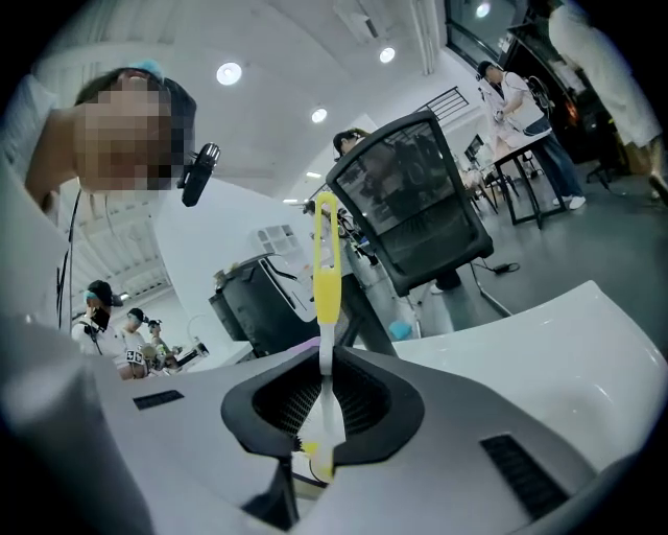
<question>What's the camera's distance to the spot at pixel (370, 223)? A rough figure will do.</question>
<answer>It's roughly 0.65 m from the lens.</answer>
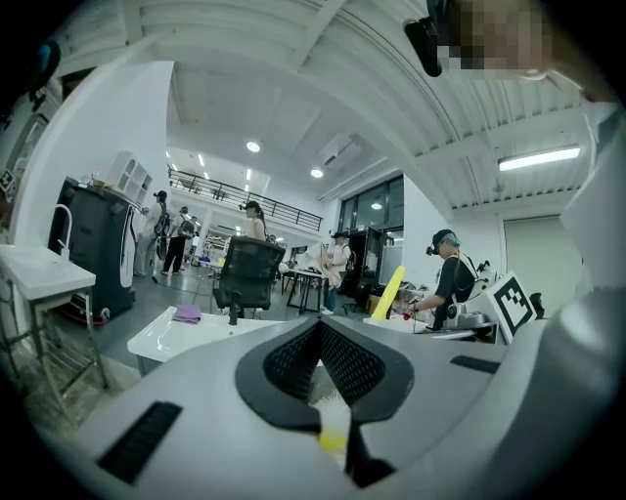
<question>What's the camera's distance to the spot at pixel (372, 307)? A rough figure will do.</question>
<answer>It's roughly 3.31 m from the lens.</answer>
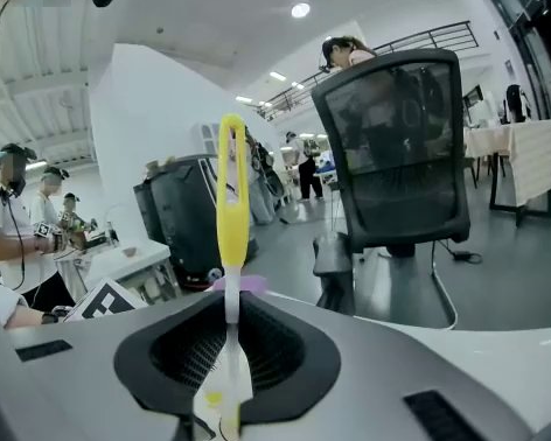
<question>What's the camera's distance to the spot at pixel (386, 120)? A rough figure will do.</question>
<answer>It's roughly 0.47 m from the lens.</answer>
